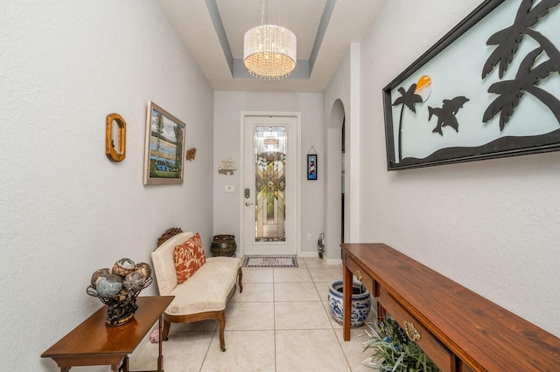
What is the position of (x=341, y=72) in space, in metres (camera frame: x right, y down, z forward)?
(0.75, -1.39, 2.93)

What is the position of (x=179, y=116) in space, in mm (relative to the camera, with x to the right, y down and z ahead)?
(-1053, -731, 2523)

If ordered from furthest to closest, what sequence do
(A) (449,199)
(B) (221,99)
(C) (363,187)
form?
(B) (221,99) > (C) (363,187) > (A) (449,199)

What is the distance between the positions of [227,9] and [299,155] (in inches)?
85.6

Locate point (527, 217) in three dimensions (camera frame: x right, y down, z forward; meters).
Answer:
(0.93, 0.12, 0.91)

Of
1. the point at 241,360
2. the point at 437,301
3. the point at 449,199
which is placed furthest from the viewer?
the point at 241,360

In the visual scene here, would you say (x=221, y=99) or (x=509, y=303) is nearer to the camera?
(x=509, y=303)

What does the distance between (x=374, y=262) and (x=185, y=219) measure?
2.04 metres

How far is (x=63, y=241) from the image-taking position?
111 cm

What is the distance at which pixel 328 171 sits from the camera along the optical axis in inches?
144

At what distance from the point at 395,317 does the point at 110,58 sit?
2.15 meters

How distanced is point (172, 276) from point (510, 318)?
6.56 ft

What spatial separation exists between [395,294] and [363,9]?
7.31 ft

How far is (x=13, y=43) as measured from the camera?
892 millimetres

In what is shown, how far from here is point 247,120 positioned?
402 centimetres

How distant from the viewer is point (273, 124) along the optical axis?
159 inches

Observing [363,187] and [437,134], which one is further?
[363,187]

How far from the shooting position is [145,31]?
1.82 metres

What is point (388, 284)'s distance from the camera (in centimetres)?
122

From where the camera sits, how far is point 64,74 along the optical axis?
43.7 inches

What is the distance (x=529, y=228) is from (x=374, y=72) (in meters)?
1.78

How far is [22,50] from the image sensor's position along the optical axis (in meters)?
0.92

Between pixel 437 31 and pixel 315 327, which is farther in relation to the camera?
pixel 315 327
